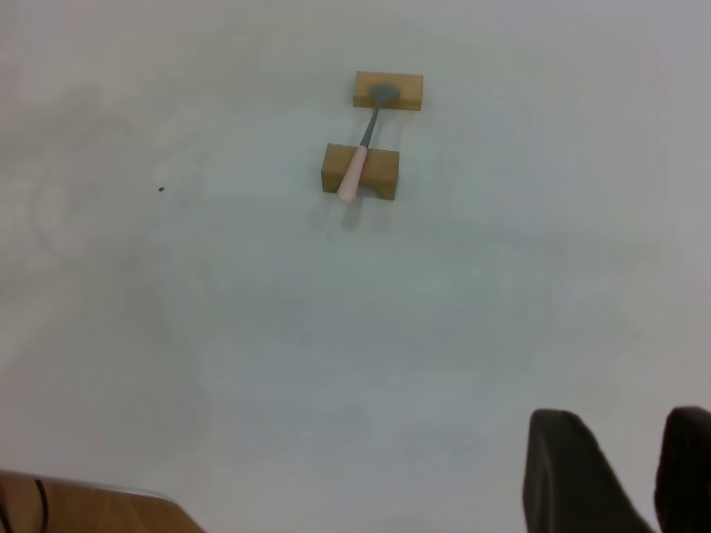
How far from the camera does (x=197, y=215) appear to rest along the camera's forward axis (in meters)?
0.552

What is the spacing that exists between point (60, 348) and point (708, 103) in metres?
0.578

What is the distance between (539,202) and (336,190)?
0.167m

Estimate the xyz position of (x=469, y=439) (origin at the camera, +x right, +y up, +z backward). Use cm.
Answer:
(8.1, -11.4, -46.1)

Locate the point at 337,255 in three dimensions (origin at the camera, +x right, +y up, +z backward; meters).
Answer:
(-0.010, 0.013, -0.533)

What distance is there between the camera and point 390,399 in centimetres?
47.5

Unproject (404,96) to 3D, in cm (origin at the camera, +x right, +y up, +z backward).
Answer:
(4.9, 15.7, -60.0)

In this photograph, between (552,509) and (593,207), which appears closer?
(552,509)

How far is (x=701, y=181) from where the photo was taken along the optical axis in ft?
1.851

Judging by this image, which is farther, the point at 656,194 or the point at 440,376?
the point at 656,194

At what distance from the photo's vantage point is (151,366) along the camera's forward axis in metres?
0.489

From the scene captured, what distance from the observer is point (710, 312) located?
0.506m

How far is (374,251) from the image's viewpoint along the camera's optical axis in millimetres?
534

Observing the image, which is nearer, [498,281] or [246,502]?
[246,502]

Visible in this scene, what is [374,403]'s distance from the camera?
1.556ft

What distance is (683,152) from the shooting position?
57.9cm

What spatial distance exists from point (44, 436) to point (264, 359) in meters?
0.156

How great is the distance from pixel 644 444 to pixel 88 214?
45.2cm

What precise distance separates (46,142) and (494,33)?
1.384ft

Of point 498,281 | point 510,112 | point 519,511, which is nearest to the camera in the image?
point 519,511

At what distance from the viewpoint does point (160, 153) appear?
1.911 ft

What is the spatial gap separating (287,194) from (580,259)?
0.240 meters

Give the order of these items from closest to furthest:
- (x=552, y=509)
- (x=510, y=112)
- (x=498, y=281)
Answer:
(x=552, y=509) → (x=498, y=281) → (x=510, y=112)
